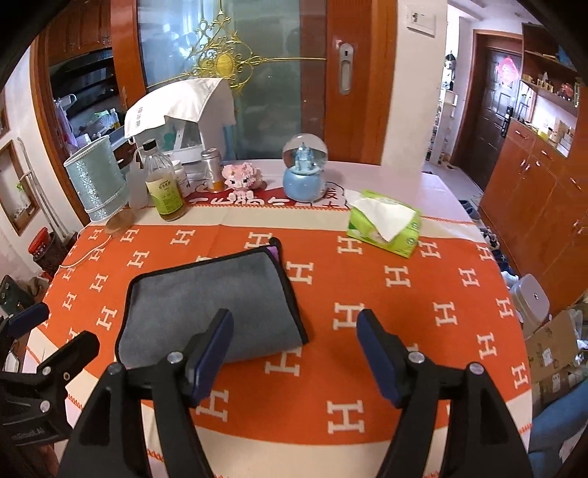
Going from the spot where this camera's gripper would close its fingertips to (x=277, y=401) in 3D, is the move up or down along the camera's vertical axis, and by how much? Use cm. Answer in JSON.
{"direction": "down", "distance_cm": 15.3}

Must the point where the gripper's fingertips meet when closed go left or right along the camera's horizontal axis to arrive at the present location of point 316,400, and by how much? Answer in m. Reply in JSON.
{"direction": "right", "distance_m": 0.028}

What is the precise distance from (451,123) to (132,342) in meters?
3.39

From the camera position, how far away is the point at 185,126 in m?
0.47

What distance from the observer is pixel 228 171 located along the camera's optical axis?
0.49 meters

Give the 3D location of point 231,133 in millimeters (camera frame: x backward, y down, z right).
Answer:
(-641, -389, -205)

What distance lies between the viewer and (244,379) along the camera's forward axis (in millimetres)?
261

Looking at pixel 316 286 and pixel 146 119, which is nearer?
pixel 316 286

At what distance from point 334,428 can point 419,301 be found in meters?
0.24

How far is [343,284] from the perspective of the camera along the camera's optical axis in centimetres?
36.2

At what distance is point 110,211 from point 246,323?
0.43 meters

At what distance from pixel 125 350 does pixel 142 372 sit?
0.908 ft

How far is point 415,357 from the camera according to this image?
7.7 centimetres

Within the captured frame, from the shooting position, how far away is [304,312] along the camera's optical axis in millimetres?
329

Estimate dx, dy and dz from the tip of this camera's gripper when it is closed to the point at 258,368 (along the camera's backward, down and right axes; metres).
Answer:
(-0.143, 0.120, -0.050)

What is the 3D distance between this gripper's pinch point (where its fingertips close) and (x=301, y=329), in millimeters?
166

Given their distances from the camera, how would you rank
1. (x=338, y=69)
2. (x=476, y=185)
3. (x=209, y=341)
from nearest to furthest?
1. (x=209, y=341)
2. (x=338, y=69)
3. (x=476, y=185)

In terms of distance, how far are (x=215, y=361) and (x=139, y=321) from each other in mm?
307

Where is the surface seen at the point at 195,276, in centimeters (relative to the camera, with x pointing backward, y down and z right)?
(-36.2, 4.2, -17.2)

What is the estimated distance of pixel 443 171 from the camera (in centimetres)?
224.6

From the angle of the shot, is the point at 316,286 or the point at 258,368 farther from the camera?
the point at 316,286

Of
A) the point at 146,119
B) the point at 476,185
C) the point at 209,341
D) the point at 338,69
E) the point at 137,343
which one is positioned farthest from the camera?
the point at 476,185

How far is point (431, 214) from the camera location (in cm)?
48.5

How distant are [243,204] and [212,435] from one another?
464 millimetres

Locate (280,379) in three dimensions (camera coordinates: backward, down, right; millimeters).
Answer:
(-262, 167, -19)

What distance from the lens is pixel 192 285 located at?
1.142 ft

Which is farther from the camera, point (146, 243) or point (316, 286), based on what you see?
point (146, 243)
